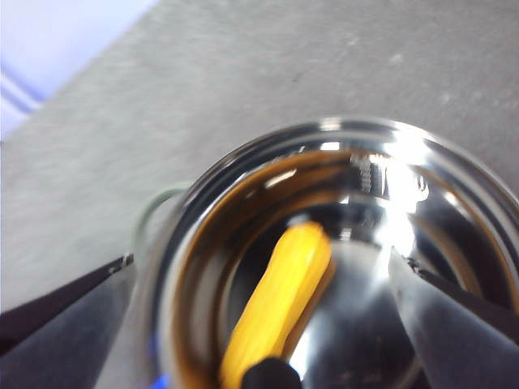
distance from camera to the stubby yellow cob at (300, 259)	27 cm
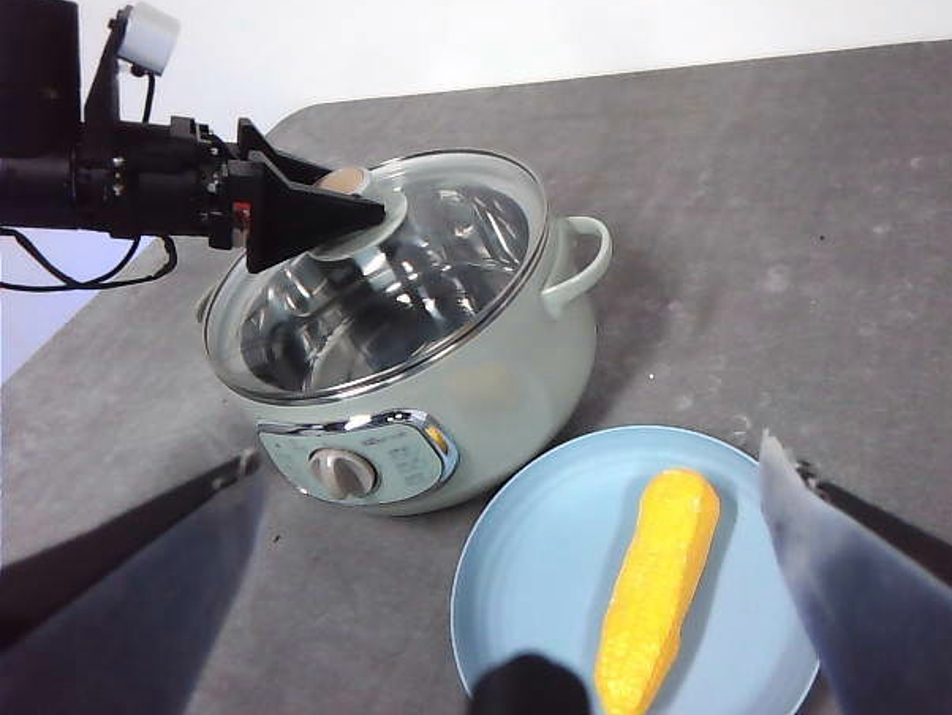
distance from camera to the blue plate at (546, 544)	43 cm
